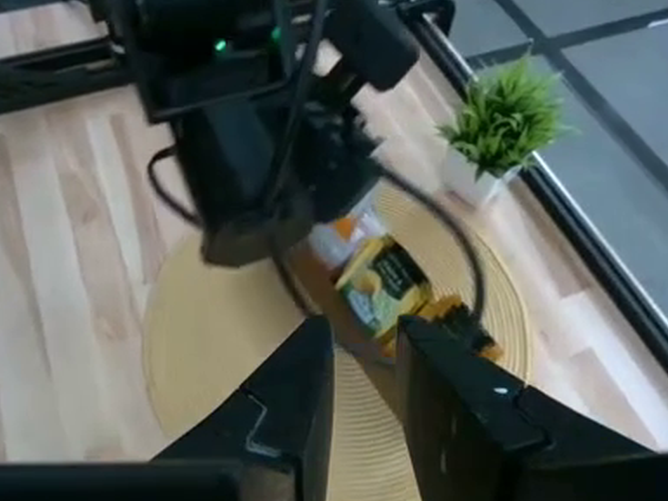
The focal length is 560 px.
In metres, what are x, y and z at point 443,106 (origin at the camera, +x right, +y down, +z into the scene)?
(0.138, -0.182, 0.717)

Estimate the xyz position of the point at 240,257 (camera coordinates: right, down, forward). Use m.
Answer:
(-0.050, 0.004, 0.301)

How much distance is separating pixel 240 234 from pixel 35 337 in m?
0.340

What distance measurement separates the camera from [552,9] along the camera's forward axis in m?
2.256

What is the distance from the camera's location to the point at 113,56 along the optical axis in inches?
27.16

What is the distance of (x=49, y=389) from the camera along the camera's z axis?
1.615ft

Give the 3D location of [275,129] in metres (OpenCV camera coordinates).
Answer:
(-0.030, -0.062, 0.285)

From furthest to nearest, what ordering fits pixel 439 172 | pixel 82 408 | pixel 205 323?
pixel 439 172, pixel 205 323, pixel 82 408

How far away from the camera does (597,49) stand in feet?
7.059

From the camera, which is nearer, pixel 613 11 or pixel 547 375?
pixel 547 375

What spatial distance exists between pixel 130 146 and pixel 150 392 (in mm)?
294

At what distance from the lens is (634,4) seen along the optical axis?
232.2cm

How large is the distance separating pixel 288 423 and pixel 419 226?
56.1 centimetres

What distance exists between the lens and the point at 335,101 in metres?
0.389

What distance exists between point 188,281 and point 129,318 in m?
0.066

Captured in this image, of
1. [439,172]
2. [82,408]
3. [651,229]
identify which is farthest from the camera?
[651,229]

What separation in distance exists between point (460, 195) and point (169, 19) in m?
0.445

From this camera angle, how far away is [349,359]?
0.530 meters

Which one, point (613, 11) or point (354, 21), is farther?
point (613, 11)

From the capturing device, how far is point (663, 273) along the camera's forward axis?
5.396ft

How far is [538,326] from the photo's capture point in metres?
0.565

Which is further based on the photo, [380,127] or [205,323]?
[380,127]

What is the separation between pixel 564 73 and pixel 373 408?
6.299 ft
